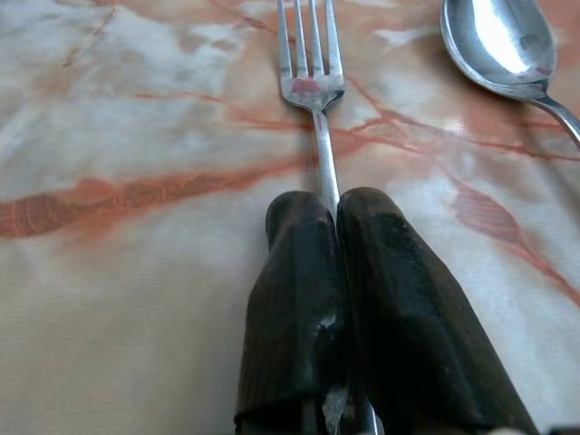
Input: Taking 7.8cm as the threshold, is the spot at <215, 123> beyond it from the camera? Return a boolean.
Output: True
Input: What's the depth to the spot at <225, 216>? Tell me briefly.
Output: Close to 11.0cm.
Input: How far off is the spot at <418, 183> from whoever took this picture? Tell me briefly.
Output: Around 11.6cm.
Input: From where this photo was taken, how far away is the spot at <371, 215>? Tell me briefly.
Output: Depth: 7.5cm.
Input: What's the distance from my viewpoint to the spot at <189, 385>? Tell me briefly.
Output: Roughly 8.6cm from the viewpoint.
